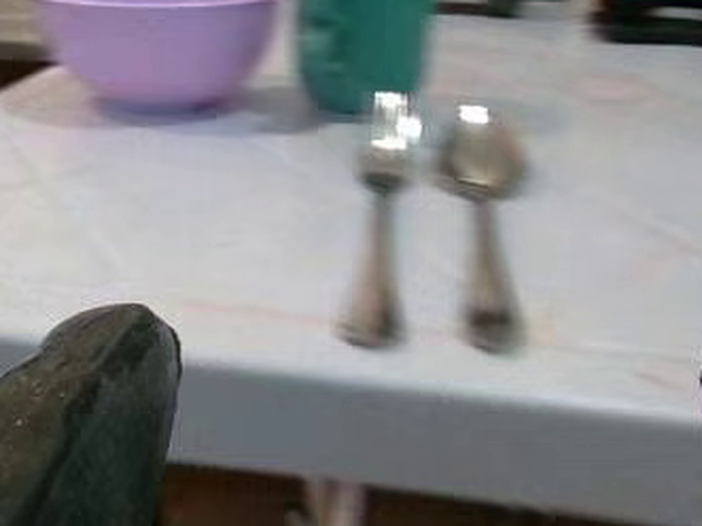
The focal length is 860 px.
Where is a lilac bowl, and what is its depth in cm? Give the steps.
Pixel: (194, 56)
Opposite edges: (47, 40), (268, 40)
Span in the image = 268 - 47 = 221 px
True span ≈ 11.4 cm
Distance from the camera = focal length × true span / span in the image = 860 × 11.4 / 221 = 44.4 cm
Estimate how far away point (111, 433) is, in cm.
7.8
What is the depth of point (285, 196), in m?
0.368
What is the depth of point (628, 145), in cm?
45.0
